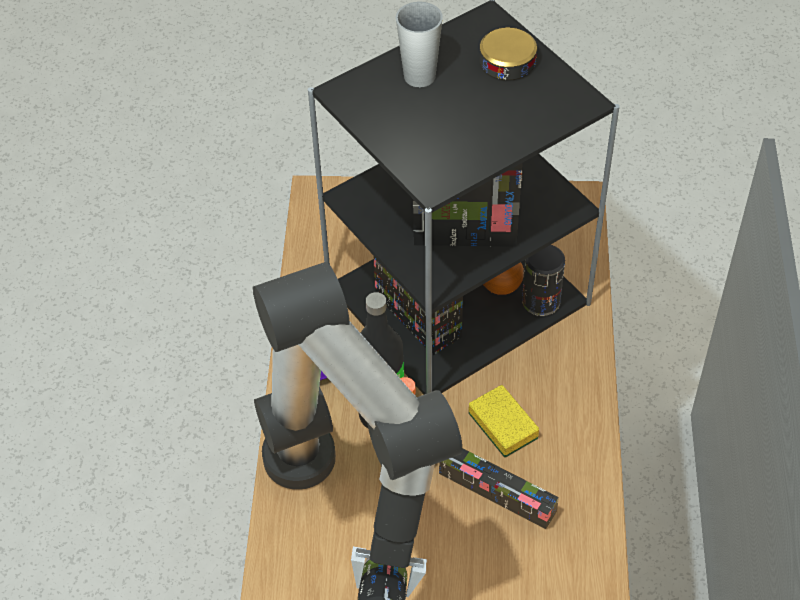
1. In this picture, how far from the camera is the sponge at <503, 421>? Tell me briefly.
I'd estimate 2.26 meters.
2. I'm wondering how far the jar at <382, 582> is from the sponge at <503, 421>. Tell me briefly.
Around 0.47 meters.
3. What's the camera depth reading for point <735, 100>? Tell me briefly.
The camera is 3.86 meters from point <735, 100>.
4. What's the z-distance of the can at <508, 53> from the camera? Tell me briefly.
Close to 2.08 meters.
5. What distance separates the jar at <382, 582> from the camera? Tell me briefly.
Roughly 1.87 meters from the viewpoint.
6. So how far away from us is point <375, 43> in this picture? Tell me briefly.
Roughly 4.03 meters from the viewpoint.
